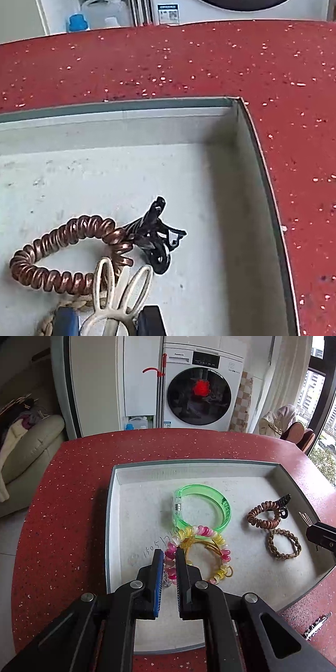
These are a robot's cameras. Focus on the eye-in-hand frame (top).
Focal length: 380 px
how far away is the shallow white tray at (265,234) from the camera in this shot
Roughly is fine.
18 centimetres
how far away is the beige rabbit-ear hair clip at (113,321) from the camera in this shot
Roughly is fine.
11 centimetres
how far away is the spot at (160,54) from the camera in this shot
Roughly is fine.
34 centimetres
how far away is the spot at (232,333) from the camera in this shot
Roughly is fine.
16 centimetres
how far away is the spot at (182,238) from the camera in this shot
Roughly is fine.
20 centimetres
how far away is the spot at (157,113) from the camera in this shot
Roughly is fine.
23 centimetres
